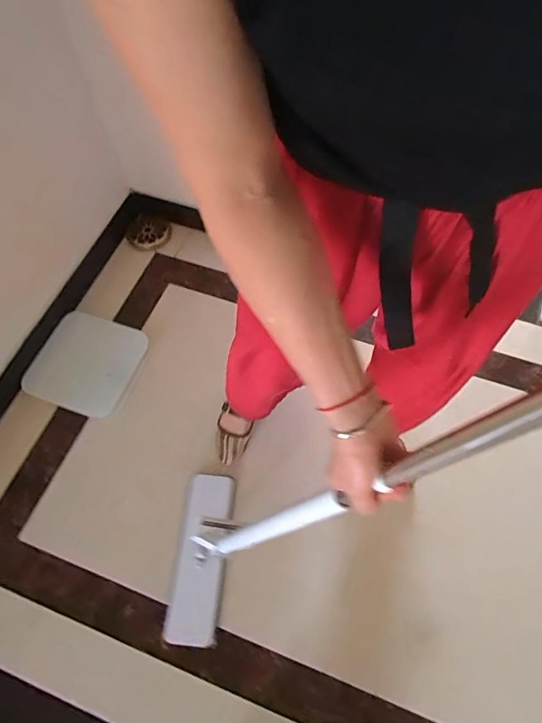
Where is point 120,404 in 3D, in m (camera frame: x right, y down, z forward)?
(-0.395, 0.112, 1.220)

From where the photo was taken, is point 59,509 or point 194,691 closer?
point 194,691

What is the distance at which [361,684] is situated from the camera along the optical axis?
3.070 feet

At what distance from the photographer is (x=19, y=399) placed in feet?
3.926

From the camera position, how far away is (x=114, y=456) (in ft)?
3.802

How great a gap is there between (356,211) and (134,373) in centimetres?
97.3

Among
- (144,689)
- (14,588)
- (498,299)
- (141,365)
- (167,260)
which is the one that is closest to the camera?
(498,299)

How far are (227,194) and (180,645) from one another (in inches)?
38.78

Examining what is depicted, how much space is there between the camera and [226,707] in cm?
92.1

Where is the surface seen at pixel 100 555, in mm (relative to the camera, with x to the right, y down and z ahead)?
(-386, 439, 1057)

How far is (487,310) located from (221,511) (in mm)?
765

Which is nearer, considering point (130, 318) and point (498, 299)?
point (498, 299)

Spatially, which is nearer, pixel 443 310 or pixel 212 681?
pixel 443 310

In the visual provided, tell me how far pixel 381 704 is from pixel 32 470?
95.3 cm

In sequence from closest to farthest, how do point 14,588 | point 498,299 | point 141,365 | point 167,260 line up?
point 498,299 < point 14,588 < point 141,365 < point 167,260

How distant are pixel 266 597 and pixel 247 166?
0.969m

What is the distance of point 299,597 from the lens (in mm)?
1031

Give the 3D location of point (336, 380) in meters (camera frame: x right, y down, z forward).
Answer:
(0.055, 0.016, 0.384)

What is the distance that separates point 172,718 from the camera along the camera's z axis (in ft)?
2.922

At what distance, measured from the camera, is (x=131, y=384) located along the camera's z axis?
1250 millimetres

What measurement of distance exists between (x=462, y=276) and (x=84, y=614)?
1000mm

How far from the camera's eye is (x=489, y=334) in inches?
24.07

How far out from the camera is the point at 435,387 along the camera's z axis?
2.545 ft
